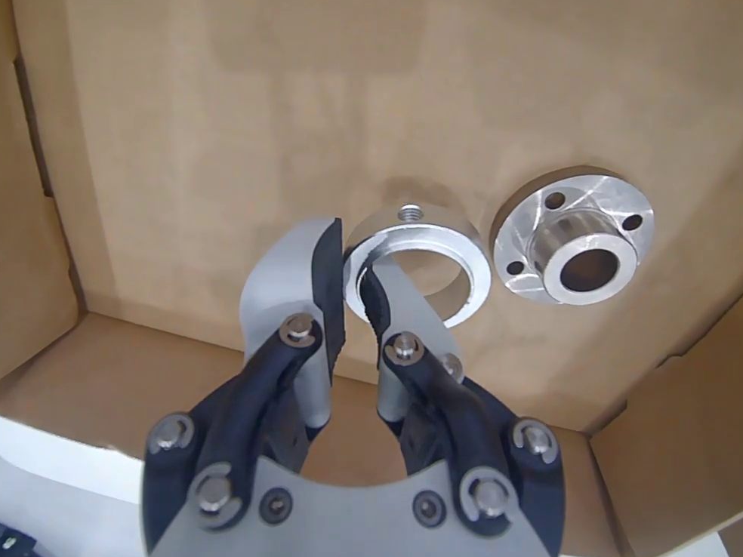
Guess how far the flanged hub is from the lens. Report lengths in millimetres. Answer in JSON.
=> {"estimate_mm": 118}
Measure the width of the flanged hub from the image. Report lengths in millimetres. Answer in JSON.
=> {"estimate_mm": 57}
